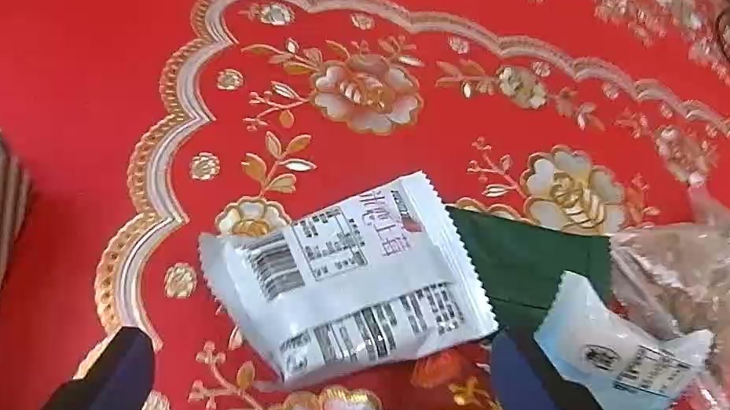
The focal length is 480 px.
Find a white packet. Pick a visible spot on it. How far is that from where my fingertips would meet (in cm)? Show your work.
Where the fingertips would meet: at (318, 326), depth ≈ 13.1 cm
White packet: at (373, 278), depth ≈ 14.4 cm
Forward = object depth − fingertip depth = 14.4 − 13.1 = 1.3 cm
Right of the fingertips ≈ 1.7 cm
Down from the fingertips ≈ -1.1 cm
Straight-line distance = √(forward² + right² + down²) = √(1.3² + 1.7² + (-1.1)²) = 2.4 cm
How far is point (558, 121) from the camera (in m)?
0.221
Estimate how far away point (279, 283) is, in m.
0.142
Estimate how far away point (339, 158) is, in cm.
18.9
